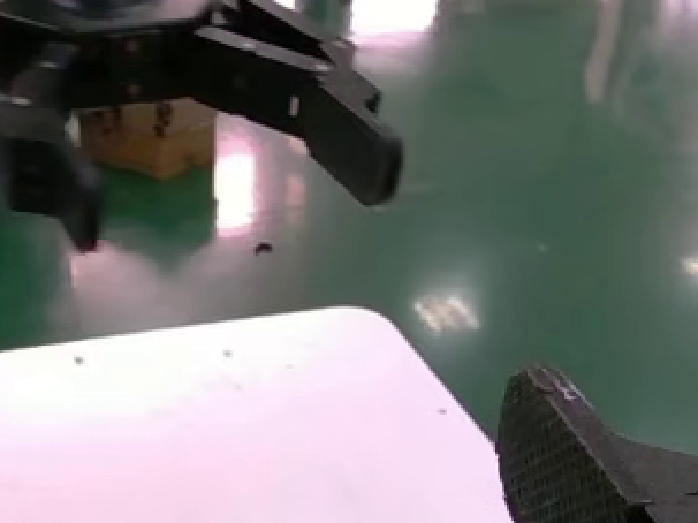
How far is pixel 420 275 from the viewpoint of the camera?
234.9 cm

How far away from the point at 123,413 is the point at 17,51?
0.62 metres

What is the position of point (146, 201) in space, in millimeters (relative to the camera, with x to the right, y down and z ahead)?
(-536, -161, 2642)

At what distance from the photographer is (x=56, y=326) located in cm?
211.2

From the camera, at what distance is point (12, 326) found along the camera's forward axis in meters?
2.10

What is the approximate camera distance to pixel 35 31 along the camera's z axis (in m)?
0.32

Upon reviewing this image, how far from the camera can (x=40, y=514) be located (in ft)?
2.50

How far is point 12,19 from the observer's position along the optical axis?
31.5cm

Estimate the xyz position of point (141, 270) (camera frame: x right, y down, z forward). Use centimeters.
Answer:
(-48.3, 1.9, 232.1)

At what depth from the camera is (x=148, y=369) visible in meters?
0.96

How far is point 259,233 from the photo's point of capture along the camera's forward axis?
98.76 inches

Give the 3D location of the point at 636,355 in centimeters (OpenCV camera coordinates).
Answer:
(53.7, 18.7, 210.6)

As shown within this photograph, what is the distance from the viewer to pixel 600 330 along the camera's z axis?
2.18 m
